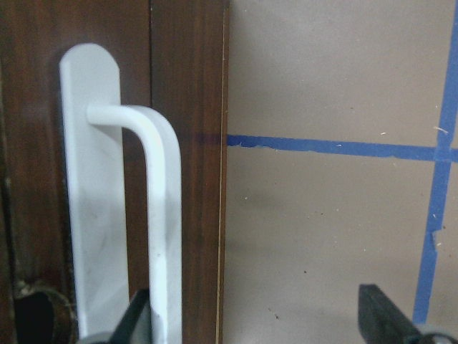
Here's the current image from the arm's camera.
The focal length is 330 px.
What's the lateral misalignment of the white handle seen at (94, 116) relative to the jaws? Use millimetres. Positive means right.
-61
